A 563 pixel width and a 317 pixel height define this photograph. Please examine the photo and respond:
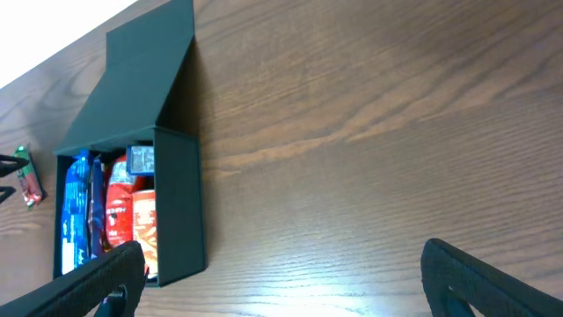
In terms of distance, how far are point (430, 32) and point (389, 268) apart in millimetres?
248

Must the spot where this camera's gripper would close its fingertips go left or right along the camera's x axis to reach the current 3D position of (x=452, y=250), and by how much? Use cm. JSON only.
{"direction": "right", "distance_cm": 5.0}

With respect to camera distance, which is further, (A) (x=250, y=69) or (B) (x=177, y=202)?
(A) (x=250, y=69)

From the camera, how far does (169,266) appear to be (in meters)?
0.321

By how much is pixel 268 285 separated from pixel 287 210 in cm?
9.1

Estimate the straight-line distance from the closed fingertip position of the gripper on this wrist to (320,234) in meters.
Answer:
0.235

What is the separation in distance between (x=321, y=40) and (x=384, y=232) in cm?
23.3

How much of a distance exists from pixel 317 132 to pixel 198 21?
0.265m

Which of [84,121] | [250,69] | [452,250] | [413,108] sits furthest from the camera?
[84,121]

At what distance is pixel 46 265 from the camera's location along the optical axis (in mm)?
515

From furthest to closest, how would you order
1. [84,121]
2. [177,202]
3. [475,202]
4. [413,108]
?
[84,121]
[177,202]
[413,108]
[475,202]

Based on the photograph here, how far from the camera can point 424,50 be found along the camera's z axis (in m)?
0.298

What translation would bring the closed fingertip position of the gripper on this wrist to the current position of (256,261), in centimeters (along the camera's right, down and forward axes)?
(-2.7, 9.3, 25.2)

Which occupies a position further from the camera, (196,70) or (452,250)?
(196,70)

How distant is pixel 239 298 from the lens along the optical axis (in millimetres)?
349

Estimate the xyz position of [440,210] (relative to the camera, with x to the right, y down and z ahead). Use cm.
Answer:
(15.6, 5.2, 27.4)

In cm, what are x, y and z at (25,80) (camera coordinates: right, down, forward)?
(-56.3, -17.0, 62.8)

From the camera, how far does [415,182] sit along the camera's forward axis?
28.6 cm

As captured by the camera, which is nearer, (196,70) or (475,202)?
(475,202)

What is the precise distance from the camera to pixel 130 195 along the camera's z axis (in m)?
0.372

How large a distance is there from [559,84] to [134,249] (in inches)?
13.62

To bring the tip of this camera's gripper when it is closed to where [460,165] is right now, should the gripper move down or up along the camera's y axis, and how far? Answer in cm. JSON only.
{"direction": "up", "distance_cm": 2.6}

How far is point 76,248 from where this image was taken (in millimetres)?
375

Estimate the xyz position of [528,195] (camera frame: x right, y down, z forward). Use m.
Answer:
(0.219, 0.033, 0.249)

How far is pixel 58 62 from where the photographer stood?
0.583m

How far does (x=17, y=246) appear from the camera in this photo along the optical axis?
22.07 inches

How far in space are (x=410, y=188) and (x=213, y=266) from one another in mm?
258
